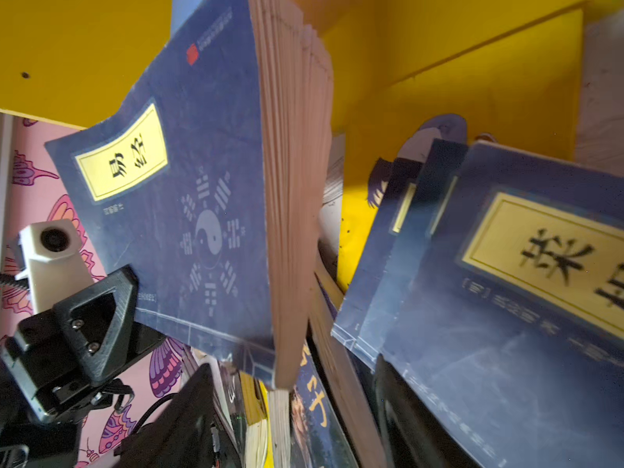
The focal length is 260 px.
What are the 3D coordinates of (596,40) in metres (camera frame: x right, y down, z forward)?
(0.137, -0.088, 0.137)

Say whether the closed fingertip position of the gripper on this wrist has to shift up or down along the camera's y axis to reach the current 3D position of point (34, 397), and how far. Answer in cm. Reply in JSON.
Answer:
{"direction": "down", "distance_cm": 5.8}

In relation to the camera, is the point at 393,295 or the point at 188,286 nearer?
the point at 188,286

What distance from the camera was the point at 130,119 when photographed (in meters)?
0.142

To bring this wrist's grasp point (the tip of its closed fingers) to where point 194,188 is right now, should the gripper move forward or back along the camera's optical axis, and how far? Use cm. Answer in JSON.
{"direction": "forward", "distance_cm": 2.4}

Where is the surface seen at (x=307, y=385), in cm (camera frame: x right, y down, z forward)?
(-0.4, 12.0, 22.6)

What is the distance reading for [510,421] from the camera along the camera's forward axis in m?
0.115

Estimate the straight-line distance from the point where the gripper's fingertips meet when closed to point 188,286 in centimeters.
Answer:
7.4

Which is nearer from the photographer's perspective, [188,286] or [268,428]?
[188,286]

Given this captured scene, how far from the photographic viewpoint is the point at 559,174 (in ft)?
0.316

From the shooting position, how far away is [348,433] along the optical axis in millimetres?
182

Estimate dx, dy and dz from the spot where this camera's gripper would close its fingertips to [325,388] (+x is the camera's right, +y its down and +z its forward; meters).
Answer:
(0.017, 0.061, 0.109)

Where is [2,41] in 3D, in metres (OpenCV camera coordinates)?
(-0.298, -0.174, 0.228)

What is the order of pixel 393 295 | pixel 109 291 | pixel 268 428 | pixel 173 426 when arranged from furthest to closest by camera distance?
pixel 268 428
pixel 109 291
pixel 393 295
pixel 173 426

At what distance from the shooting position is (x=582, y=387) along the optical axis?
97mm

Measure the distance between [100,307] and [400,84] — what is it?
0.285 meters

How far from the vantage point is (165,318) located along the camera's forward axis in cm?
15.6

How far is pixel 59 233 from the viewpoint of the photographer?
22.7 cm

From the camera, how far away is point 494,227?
0.112 m

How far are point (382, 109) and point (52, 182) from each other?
702 mm

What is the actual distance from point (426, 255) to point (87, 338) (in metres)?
0.247

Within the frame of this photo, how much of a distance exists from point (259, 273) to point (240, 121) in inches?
2.09

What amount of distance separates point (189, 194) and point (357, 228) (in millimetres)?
143

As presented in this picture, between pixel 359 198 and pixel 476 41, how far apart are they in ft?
0.388

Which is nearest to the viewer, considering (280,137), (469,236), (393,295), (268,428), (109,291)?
(280,137)

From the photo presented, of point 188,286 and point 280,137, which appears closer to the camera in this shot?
point 280,137

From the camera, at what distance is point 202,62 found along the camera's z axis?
0.328 feet
